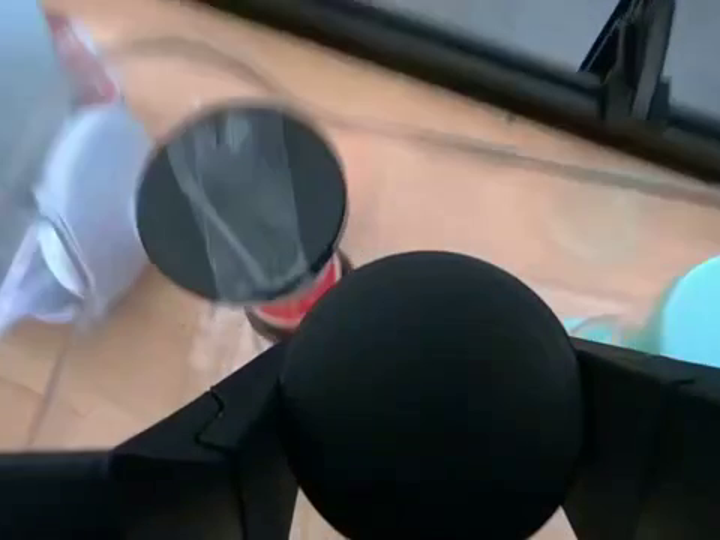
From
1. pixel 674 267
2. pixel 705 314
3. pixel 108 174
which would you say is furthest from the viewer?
pixel 674 267

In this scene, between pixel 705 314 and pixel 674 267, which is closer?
pixel 705 314

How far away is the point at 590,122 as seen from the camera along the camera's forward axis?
8.45 inches

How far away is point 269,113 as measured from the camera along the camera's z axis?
4.39 inches

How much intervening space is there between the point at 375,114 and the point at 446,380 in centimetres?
18.3

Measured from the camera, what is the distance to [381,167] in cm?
22.5

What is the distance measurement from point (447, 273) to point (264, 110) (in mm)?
61

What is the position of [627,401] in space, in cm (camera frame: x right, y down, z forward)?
(3.6, 1.8, 6.5)

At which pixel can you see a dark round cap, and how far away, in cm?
[416,398], 7.2 cm

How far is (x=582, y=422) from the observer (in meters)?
0.07

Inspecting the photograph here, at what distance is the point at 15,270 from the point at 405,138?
0.531 ft

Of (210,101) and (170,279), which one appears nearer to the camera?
(170,279)

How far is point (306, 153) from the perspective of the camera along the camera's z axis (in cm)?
10.9

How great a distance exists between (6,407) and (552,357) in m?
0.22

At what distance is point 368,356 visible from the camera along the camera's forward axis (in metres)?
0.07

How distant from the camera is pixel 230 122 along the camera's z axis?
0.11m

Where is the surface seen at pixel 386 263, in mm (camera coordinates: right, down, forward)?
(4, -1, 83)

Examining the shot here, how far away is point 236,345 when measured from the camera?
20.4cm
